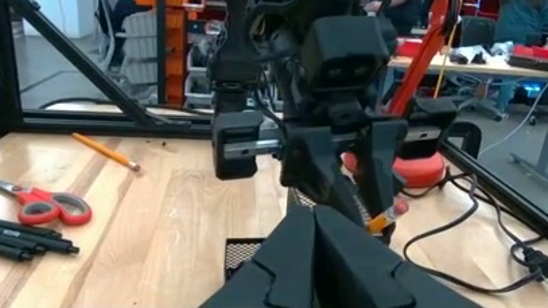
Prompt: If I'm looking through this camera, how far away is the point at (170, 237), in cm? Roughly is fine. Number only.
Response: 45

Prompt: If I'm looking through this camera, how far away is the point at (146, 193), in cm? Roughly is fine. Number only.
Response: 54

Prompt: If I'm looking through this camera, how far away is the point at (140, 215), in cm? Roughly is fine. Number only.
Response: 49

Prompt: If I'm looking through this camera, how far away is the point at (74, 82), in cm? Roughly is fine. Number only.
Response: 344

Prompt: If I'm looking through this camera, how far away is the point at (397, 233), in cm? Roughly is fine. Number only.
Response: 50

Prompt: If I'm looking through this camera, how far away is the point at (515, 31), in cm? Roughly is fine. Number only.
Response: 325

